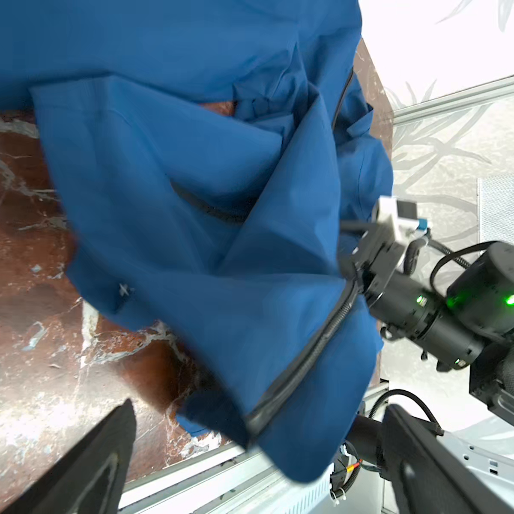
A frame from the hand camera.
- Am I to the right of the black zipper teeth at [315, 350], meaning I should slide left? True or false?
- false
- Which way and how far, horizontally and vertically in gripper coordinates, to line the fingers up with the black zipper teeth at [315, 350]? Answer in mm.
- 35 millimeters right, then 35 millimeters down.
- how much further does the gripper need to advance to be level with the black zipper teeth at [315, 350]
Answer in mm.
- About 66 millimeters.
